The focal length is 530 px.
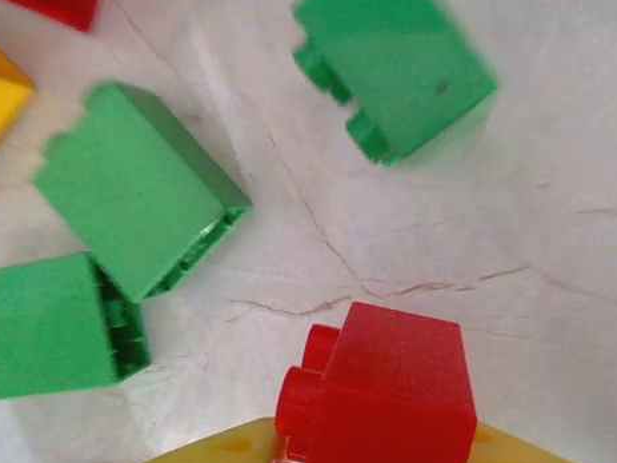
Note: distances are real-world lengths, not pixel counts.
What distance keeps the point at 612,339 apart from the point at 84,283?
115mm

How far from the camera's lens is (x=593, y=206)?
4.09 inches

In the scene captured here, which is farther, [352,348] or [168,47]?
[168,47]

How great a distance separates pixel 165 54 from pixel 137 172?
0.106 feet

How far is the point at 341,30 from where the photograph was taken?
85 millimetres

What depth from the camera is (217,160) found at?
0.126 meters

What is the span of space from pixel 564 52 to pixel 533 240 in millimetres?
39

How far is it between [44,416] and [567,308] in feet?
0.450

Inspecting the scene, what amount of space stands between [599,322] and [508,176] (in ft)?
0.118

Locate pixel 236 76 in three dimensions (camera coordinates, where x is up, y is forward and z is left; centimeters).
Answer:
(3.6, 12.3, 1.6)

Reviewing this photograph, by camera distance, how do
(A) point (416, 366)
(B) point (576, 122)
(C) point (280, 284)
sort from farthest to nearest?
(C) point (280, 284)
(B) point (576, 122)
(A) point (416, 366)

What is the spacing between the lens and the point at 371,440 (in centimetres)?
6.3

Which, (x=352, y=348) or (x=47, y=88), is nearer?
(x=352, y=348)

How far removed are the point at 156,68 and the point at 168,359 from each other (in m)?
0.071

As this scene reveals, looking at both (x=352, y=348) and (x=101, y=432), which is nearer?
(x=352, y=348)

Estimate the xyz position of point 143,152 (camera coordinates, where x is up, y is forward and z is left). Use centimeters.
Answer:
(1.7, 11.4, 3.5)

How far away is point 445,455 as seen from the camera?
0.061 meters

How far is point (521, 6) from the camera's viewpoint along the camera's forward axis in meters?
0.105

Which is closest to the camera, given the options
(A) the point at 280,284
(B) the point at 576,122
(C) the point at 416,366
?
(C) the point at 416,366

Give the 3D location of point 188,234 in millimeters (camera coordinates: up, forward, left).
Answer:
(-1, 113, 25)

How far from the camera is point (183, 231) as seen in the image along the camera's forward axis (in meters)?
0.113

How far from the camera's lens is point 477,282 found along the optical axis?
0.111 meters

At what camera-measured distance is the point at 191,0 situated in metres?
0.125
